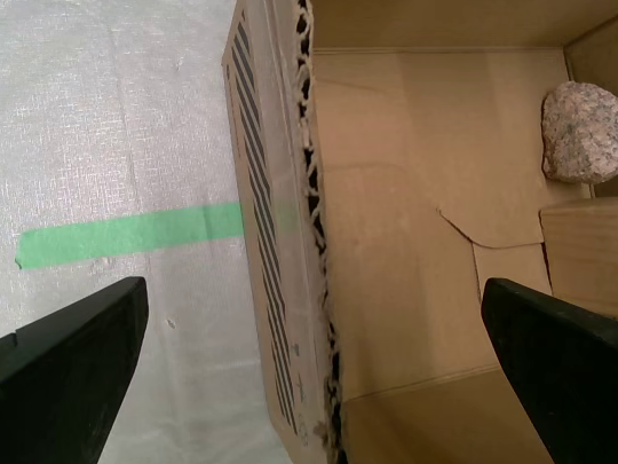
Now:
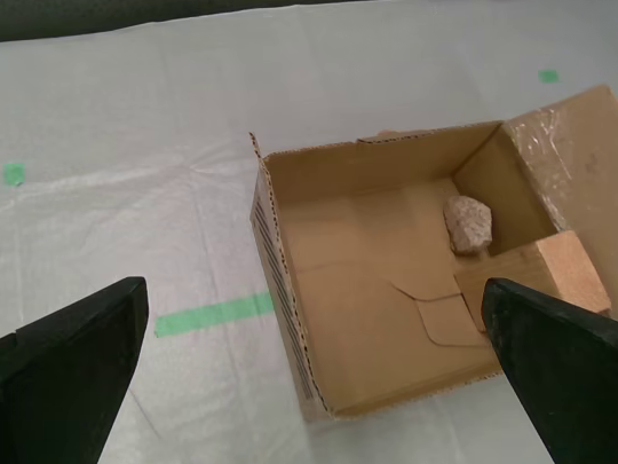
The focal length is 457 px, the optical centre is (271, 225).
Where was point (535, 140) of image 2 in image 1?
out of view
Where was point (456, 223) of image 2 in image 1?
[566, 129]
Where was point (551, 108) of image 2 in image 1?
out of view
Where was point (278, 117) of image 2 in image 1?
out of view
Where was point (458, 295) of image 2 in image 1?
[537, 244]
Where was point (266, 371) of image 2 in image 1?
[211, 342]
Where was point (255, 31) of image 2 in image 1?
out of view
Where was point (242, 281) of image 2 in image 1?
[185, 180]
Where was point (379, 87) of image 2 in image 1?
out of view
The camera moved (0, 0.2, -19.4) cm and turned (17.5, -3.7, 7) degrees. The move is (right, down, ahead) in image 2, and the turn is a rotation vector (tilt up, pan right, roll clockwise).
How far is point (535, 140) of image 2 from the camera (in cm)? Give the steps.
In image 1: out of view, so can't triangulate
Depth by eye ≈ 38.2 cm
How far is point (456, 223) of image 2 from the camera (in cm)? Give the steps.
In image 1: (566, 129)
Lens distortion: small
With the camera's turn undone = (566, 129) rotated by (-17.5, 3.7, -7) degrees = (594, 231)
Disparity in x = 594 − 456 = 138 px
Pixels from centre = 594 − 271 = 323 px
Depth = (focal length × move right − pixels from centre × move ahead) ÷ disparity = (457 × 0 − 323 × (-19.4)) ÷ 138 = (0 − (-6266.2)) ÷ 138 = 6266.2 ÷ 138 = 45.4 cm
